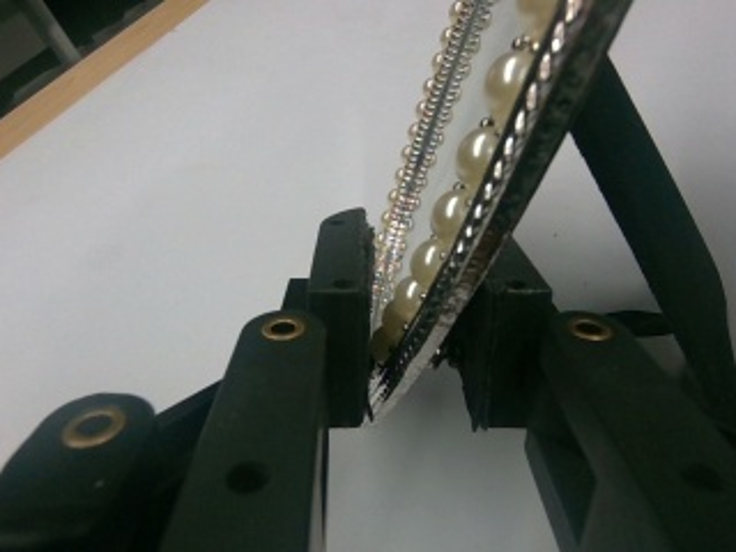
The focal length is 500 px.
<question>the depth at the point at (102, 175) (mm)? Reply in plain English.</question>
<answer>Estimated at 283 mm.</answer>
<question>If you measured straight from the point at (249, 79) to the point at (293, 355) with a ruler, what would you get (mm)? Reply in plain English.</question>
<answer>About 293 mm.</answer>
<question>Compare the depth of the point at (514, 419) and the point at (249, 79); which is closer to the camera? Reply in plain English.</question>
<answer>Going with the point at (514, 419).</answer>
